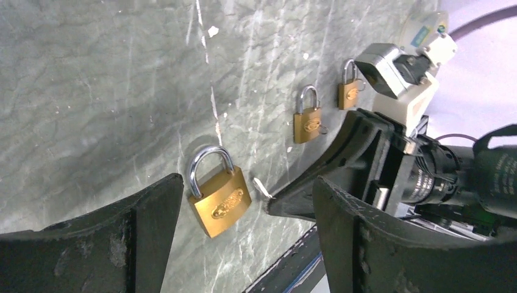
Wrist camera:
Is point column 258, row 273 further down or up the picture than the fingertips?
Down
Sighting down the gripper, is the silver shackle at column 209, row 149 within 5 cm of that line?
Yes
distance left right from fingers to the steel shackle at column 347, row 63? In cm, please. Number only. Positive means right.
+10.9
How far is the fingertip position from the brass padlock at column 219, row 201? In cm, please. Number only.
6.1
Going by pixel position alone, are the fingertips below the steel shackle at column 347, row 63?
Yes
